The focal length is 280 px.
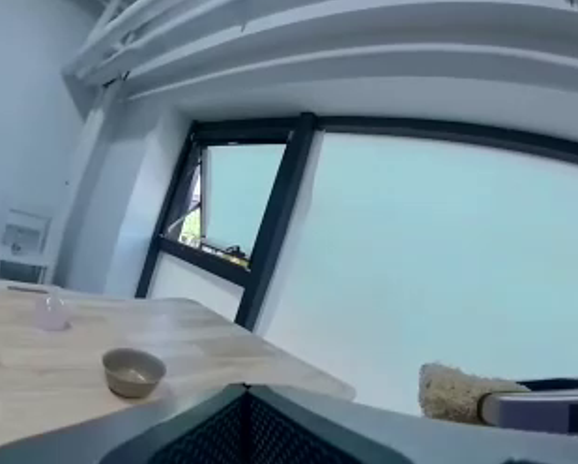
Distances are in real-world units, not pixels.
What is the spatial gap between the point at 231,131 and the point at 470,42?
4.441ft

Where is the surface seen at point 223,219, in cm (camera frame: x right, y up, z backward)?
(-45.7, 8.9, -193.7)

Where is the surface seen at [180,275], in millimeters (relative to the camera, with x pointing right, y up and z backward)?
(-705, -286, -1733)

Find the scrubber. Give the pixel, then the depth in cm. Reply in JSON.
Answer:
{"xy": [462, 388], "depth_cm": 19.1}

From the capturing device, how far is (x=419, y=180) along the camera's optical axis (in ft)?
3.852

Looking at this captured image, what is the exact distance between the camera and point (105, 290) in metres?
1.580

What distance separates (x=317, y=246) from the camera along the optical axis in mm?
1341

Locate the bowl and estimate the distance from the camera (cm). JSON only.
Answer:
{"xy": [135, 371], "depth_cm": 41.9}

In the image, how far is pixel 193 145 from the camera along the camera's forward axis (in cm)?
190.8

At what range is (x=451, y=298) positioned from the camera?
1004 millimetres

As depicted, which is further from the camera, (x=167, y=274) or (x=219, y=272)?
(x=167, y=274)

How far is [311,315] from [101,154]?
2.140 meters

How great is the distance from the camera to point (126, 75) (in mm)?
1910

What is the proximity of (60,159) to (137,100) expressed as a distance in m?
0.894

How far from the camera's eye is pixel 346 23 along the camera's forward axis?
1037 mm

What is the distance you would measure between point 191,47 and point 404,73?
1.240 metres

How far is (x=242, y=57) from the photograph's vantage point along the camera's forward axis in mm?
1417

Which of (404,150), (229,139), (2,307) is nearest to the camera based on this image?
(2,307)

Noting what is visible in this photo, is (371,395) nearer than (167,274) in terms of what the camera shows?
Yes
